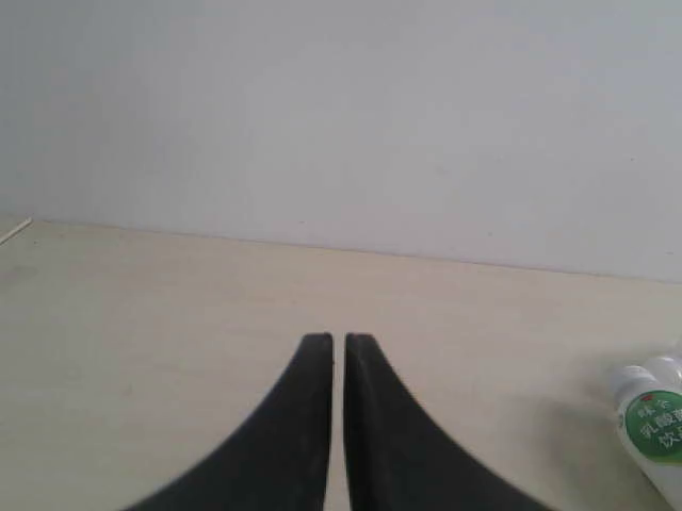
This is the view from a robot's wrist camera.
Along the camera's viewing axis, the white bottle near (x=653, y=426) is 14.3 in out.
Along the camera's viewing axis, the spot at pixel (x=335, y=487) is 14.1 in out.
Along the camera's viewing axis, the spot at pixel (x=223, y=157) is 25.6 in out.
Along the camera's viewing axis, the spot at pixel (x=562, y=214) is 26.4 in out.
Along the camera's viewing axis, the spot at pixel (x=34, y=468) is 13.7 in out.
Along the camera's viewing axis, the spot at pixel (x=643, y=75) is 23.1 in out.
